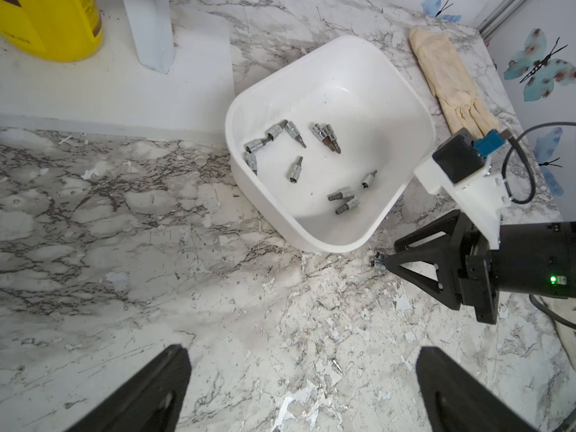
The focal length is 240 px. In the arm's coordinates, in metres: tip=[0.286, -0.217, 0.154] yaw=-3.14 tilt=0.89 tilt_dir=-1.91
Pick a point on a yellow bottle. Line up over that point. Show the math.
Yellow bottle: pixel (54, 29)
Going straight down, the gripper lands at: (239, 334)
Gap right in the picture ≈ -0.165 m
Gap up in the picture ≈ 0.205 m
Picture right, in the arm's axes = (cos(yaw), sin(yaw)) = (cos(-3.14), sin(-3.14)) = (-1.000, -0.002)
Picture up, in the arm's axes = (-sin(yaw), cos(yaw)) = (0.002, -1.000)
Move = gap right × picture right + gap up × picture up = -0.165 × (-1.000, -0.002) + 0.205 × (0.002, -1.000) = (0.165, -0.205) m
Goal = tip + move = (0.286, -0.217) + (0.165, -0.205) = (0.451, -0.422) m
Distance to move = √(0.165² + (-0.205)²) = 0.263 m
Lined up before the move (within 0.02 m)? 0.263 ≥ 0.02, so no
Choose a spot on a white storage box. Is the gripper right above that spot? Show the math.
White storage box: pixel (342, 87)
Going straight down, the gripper lands at: (239, 334)
Gap right in the picture ≈ 0.112 m
Gap up in the picture ≈ 0.295 m
Picture right, in the arm's axes = (cos(yaw), sin(yaw)) = (cos(-3.14), sin(-3.14)) = (-1.000, -0.002)
Picture up, in the arm's axes = (-sin(yaw), cos(yaw)) = (0.002, -1.000)
Move = gap right × picture right + gap up × picture up = 0.112 × (-1.000, -0.002) + 0.295 × (0.002, -1.000) = (-0.111, -0.295) m
Goal = tip + move = (0.286, -0.217) + (-0.111, -0.295) = (0.175, -0.512) m
Distance to move = √((-0.111)² + (-0.295)²) = 0.315 m
Lined up (within 0.02 m)? 0.315 ≥ 0.02, so no
